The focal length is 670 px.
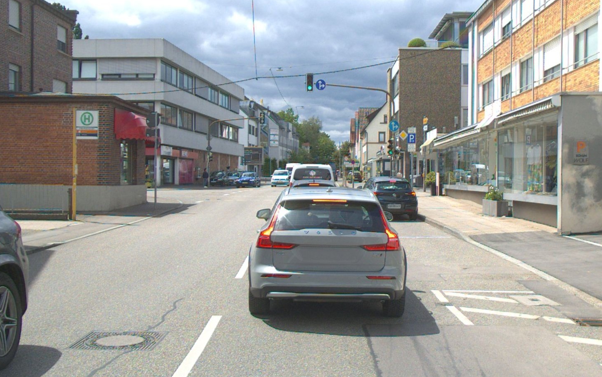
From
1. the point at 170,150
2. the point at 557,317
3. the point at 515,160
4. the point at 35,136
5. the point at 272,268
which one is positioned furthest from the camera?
the point at 170,150

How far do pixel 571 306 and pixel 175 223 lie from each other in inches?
618

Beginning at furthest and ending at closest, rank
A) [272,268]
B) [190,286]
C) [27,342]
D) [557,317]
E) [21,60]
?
[21,60], [190,286], [557,317], [272,268], [27,342]

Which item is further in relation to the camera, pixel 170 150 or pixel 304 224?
pixel 170 150

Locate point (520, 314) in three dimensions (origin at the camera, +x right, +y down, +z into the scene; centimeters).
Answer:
(272, 149, 815)

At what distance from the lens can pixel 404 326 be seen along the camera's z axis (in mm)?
7361

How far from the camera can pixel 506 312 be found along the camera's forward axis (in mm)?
8316

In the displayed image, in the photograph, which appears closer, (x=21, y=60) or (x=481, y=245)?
(x=481, y=245)

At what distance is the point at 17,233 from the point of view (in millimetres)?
6045

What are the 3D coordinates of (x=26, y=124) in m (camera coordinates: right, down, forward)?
(-10.49, -2.33, 26.19)

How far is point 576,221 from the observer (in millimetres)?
16529

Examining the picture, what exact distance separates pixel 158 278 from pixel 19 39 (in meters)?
26.2

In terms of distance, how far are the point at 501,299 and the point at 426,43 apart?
4863 centimetres

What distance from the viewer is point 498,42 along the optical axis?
1313 inches

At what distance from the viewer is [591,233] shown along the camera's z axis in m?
16.2

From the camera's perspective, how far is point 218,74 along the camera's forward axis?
254 ft

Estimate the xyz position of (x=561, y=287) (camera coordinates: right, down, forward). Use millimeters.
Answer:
(3970, 1437, 10006)

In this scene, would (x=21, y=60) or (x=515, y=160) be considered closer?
(x=515, y=160)

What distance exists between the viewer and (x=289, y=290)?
7145 millimetres

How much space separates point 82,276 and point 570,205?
11604 millimetres

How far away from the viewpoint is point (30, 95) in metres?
28.6

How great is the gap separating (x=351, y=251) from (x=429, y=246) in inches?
342

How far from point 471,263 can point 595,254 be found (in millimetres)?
2581
